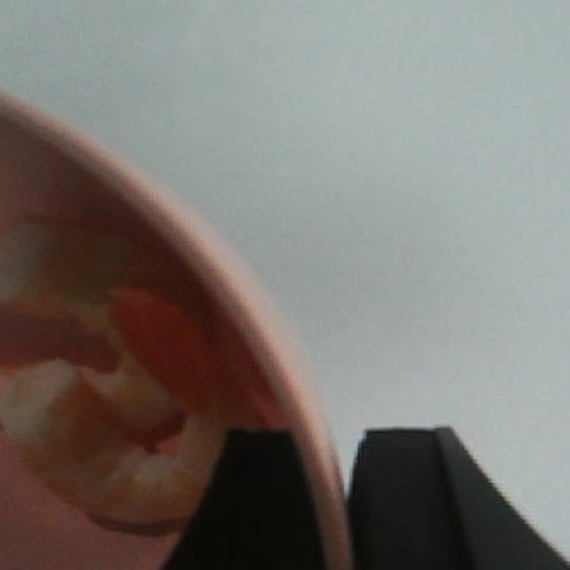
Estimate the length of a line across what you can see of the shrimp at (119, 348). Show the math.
Physical size ≈ 4.7 cm
Endpoints: (24, 463), (172, 286)
Size in the image = √((172 − 24)² + (463 − 286)²) = 231 px
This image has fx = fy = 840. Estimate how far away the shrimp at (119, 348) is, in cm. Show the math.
Depth = focal length × physical size ÷ size in the image = 840 × 4.7 ÷ 231 = 17.1 cm
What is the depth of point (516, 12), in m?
0.244
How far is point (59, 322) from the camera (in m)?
0.166
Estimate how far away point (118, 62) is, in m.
0.240
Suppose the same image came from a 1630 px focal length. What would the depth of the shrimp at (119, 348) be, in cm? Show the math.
Depth = focal length × physical size ÷ size in the image = 1630 × 4.7 ÷ 231 = 33.2 cm
